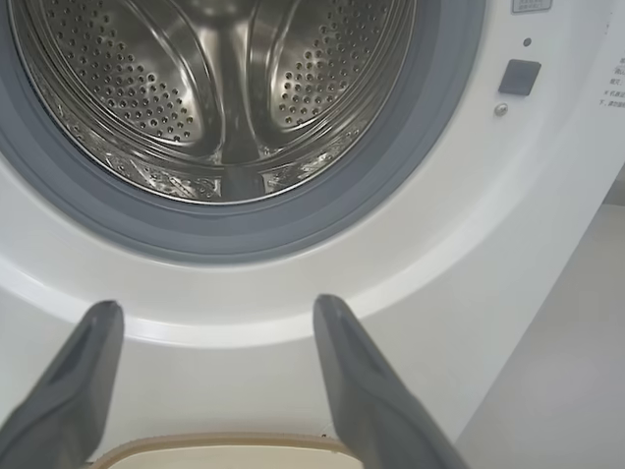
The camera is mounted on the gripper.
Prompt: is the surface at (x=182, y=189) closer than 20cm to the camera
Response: no

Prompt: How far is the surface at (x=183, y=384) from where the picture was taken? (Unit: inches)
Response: about 16.7in

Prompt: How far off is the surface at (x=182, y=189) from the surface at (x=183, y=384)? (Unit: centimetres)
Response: about 17.6cm

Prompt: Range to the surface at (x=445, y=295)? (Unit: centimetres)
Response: about 40.9cm

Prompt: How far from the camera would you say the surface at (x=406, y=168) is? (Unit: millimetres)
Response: about 355mm

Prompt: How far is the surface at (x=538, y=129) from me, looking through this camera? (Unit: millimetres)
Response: about 347mm

